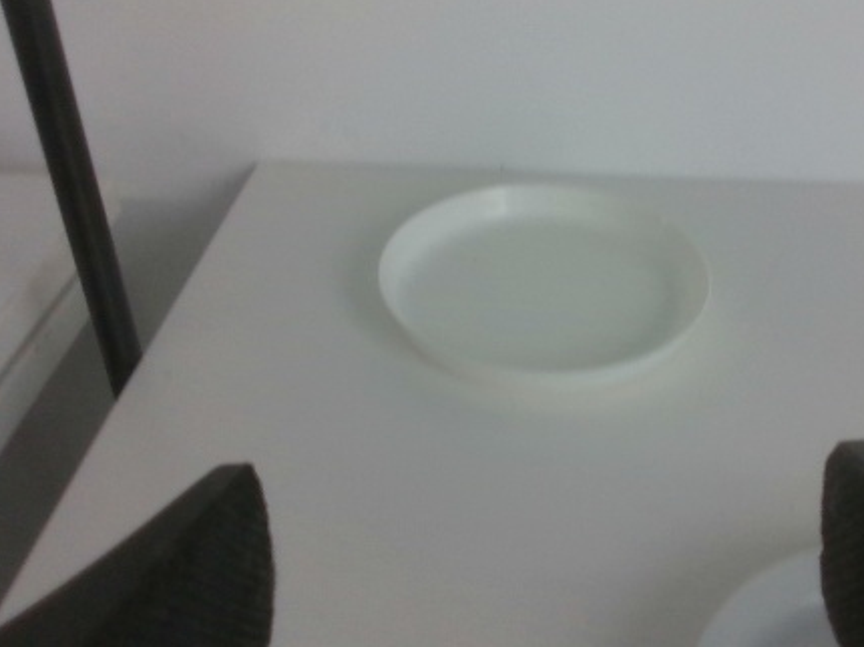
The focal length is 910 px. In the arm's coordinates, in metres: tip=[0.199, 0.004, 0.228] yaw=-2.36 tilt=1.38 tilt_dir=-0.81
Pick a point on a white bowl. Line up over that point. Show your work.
White bowl: pixel (545, 286)
Spot straight below the gripper: below the image
Gap right in the image ~ 0.021 m
Gap up in the image ~ 0.366 m
Image right, in the arm's axes = (cos(yaw), sin(yaw)) = (cos(-2.36), sin(-2.36)) = (-0.710, -0.704)
Image up, in the arm's axes = (-sin(yaw), cos(yaw)) = (0.704, -0.710)
Move = gap right * image right + gap up * image up = 0.021 * (-0.710, -0.704) + 0.366 * (0.704, -0.710) = (0.243, -0.275) m
Goal = tip + move = (0.199, 0.004) + (0.243, -0.275) = (0.442, -0.271) m
Distance to move = sqrt(0.243**2 + (-0.275)**2) = 0.367 m
Lined up already (within 0.02 m)? 0.367 >= 0.02, so no
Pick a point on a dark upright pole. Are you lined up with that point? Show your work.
Dark upright pole: pixel (63, 145)
Spot straight below the gripper: below the image
Gap right in the image ~ -0.198 m
Gap up in the image ~ 0.290 m
Image right, in the arm's axes = (cos(yaw), sin(yaw)) = (cos(-2.36), sin(-2.36)) = (-0.710, -0.704)
Image up, in the arm's axes = (-sin(yaw), cos(yaw)) = (0.704, -0.710)
Move = gap right * image right + gap up * image up = -0.198 * (-0.710, -0.704) + 0.290 * (0.704, -0.710) = (0.345, -0.067) m
Goal = tip + move = (0.199, 0.004) + (0.345, -0.067) = (0.544, -0.063) m
Distance to move = sqrt(0.345**2 + (-0.067)**2) = 0.351 m
Lined up (within 0.02 m)? 0.351 >= 0.02, so no
